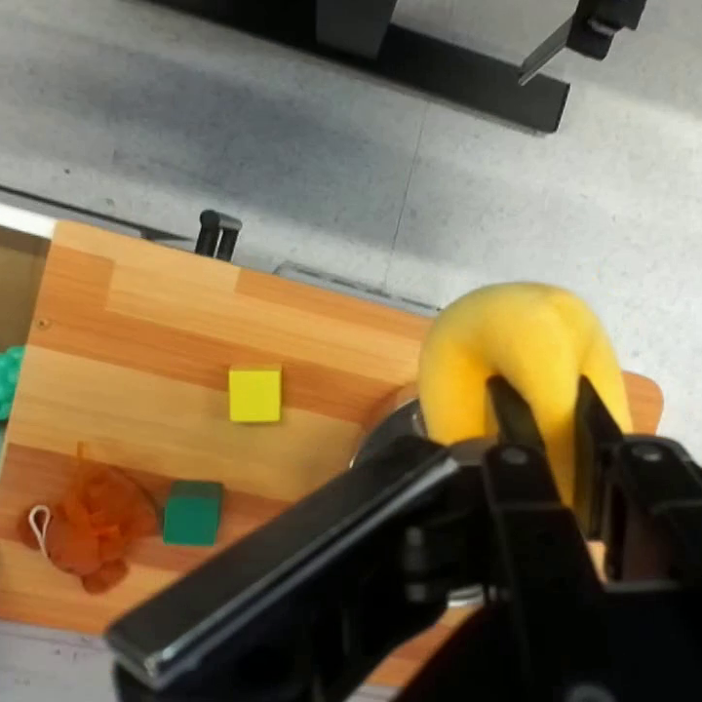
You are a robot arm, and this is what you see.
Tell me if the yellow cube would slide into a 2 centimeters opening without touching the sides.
no
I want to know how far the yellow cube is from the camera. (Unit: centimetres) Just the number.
41.0
